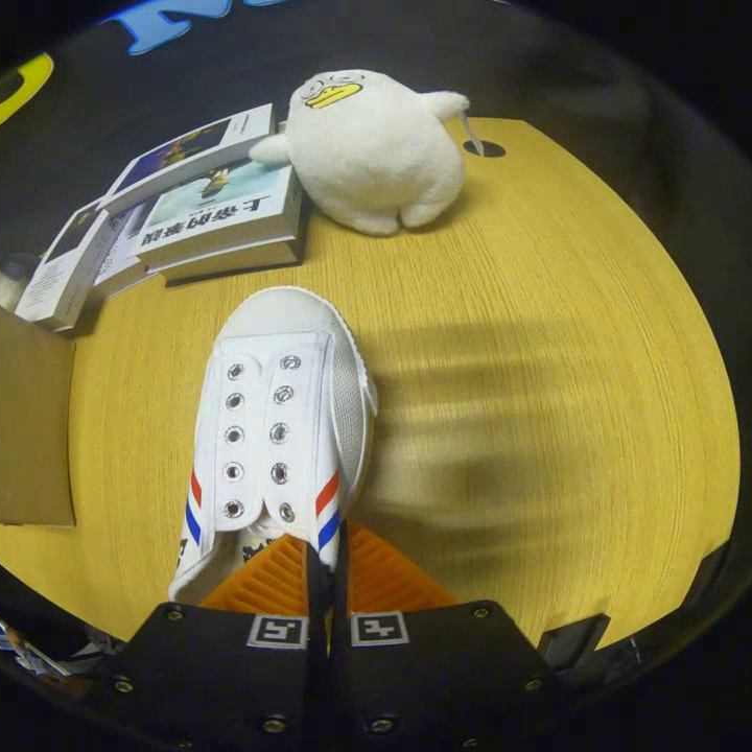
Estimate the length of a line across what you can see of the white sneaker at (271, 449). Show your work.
Physical size ≈ 7.1 cm
Edge pixels: (195, 437), (365, 465)
Size in pixels = √((365 - 195)² + (465 - 437)²) = 172 px
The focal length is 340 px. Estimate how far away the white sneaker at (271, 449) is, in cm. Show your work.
Distance = focal length × physical size / size in pixels = 340 × 7.1 / 172 = 14.0 cm
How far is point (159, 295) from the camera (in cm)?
34.3
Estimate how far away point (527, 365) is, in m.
0.22
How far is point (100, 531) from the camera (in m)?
0.26
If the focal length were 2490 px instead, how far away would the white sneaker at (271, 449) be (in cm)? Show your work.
Distance = focal length × physical size / size in pixels = 2490 × 7.1 / 172 = 102.8 cm
